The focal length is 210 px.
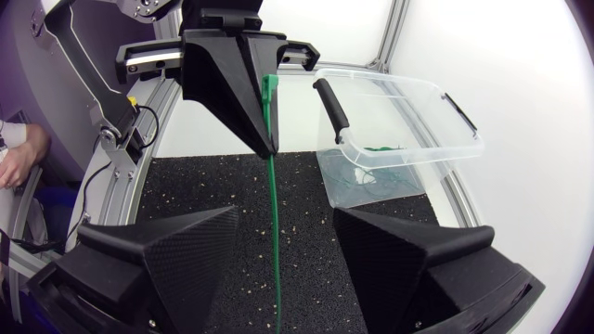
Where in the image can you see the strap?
(274, 231)

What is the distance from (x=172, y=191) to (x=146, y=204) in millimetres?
61

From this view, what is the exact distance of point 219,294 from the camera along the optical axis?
24.8 centimetres

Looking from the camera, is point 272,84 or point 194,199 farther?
point 194,199

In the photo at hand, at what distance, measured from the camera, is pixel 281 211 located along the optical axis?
1.135 ft

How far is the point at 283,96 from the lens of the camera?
57.9cm

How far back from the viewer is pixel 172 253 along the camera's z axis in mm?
50

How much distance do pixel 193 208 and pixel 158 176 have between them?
0.11 metres

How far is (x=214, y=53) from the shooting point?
10.2cm

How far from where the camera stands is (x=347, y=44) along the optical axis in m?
0.63

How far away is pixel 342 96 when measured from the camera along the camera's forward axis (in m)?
0.35

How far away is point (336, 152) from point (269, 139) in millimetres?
200

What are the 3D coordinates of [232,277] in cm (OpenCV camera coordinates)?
(-8.3, 18.0, 26.8)

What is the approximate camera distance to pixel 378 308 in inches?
2.30

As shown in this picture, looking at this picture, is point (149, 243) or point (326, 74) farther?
point (326, 74)

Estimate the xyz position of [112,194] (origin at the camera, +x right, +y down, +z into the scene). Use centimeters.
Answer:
(-34.4, 7.4, 30.3)

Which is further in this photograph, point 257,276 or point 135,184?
point 135,184

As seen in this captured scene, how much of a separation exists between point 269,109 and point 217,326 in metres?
0.30
